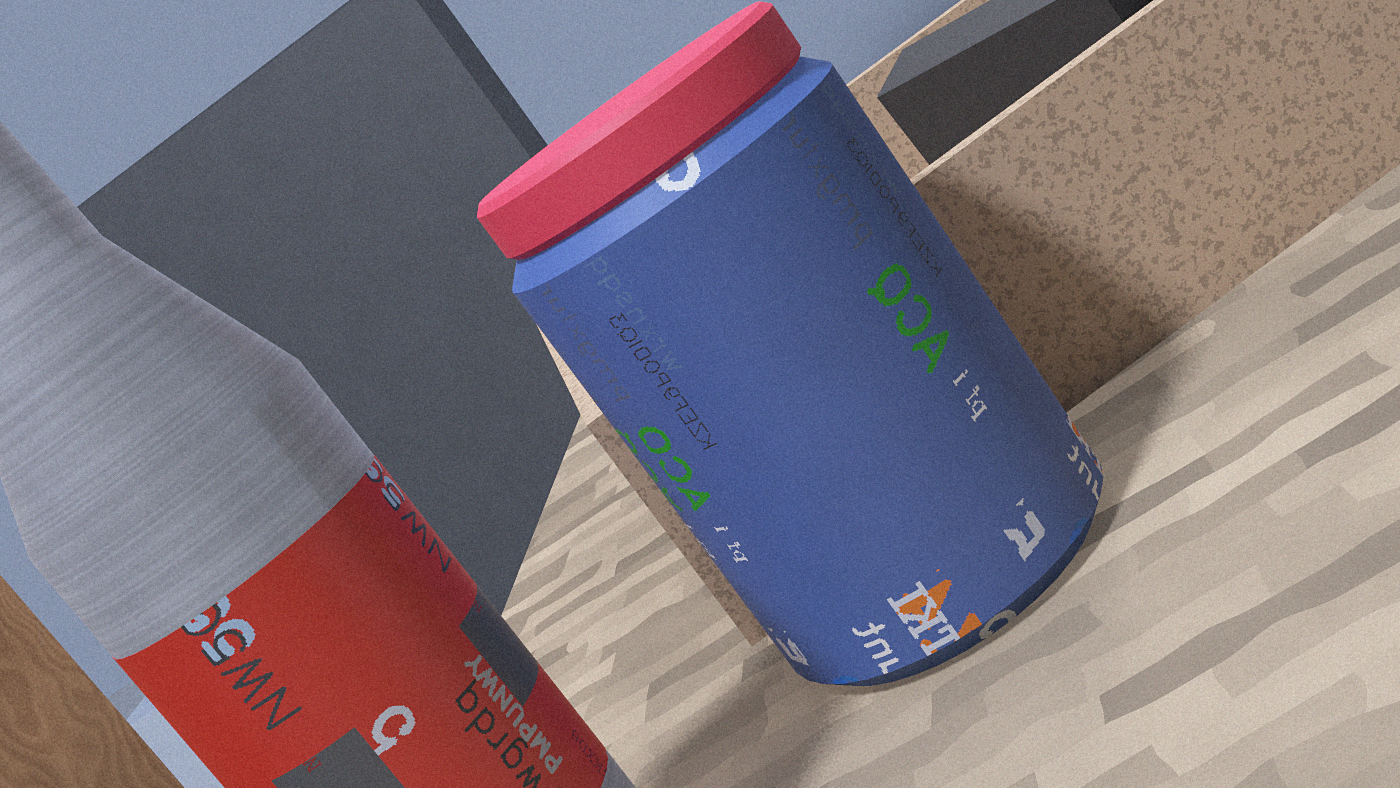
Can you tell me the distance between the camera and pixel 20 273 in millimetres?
289

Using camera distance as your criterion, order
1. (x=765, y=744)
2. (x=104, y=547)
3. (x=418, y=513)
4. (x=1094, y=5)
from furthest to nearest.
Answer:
1. (x=1094, y=5)
2. (x=765, y=744)
3. (x=418, y=513)
4. (x=104, y=547)

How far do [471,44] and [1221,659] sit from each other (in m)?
2.48

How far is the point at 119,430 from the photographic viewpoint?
0.28 metres

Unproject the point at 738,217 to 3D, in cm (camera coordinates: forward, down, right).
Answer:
(34.0, -3.6, 0.8)

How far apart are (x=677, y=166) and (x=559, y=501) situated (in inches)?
15.73

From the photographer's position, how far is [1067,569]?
37.3cm

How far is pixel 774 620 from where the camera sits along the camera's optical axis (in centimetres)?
38.2

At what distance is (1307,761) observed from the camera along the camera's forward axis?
0.27 meters

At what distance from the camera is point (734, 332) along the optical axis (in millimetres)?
345

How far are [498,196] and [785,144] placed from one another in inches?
2.46

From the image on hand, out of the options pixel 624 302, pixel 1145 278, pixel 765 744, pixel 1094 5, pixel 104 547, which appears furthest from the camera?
pixel 1094 5

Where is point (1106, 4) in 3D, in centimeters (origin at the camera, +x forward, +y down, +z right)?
(50.1, -11.6, 12.1)

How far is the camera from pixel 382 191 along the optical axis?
2.61 m

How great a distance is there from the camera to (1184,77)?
442mm

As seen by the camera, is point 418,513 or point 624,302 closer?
point 418,513

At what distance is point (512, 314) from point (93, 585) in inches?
93.75

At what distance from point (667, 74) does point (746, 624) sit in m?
0.16

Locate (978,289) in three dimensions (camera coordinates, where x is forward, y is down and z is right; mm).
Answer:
(377, -23, 62)

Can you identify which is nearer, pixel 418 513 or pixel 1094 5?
pixel 418 513

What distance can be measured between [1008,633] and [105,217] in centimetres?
251.6

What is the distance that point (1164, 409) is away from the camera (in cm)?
41.4
